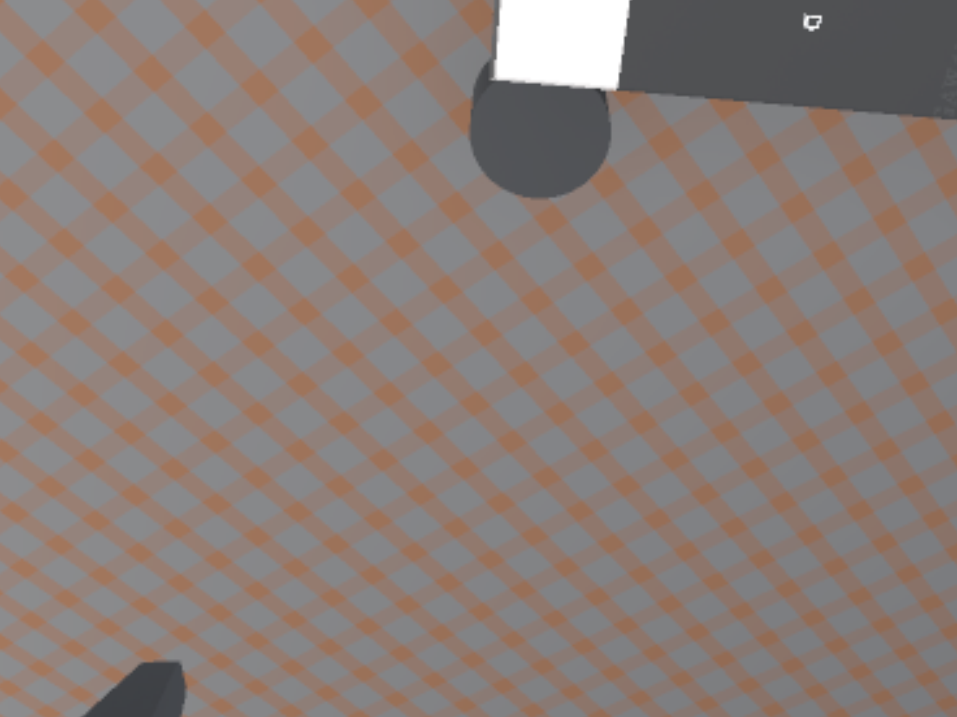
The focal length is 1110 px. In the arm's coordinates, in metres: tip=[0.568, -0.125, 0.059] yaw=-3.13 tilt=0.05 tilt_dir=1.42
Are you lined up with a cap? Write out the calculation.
Cap: pixel (539, 133)
Going straight down, the gripper lands at: (566, 174)
Offset right in the picture ~ -0.006 m
Offset up in the picture ~ 0.015 m
Picture right, in the arm's axes = (cos(yaw), sin(yaw)) = (cos(-3.13), sin(-3.13)) = (-1.000, -0.012)
Picture up, in the arm's axes = (-sin(yaw), cos(yaw)) = (0.012, -1.000)
Move = offset right * picture right + offset up * picture up = -0.006 * (-1.000, -0.012) + 0.015 * (0.012, -1.000) = (0.006, -0.015) m
Target = tip + move = (0.568, -0.125) + (0.006, -0.015) = (0.574, -0.140) m
Distance to move = sqrt(0.006**2 + (-0.015)**2) = 0.016 m
Lined up (within 0.02 m)? 0.016 < 0.02, so yes
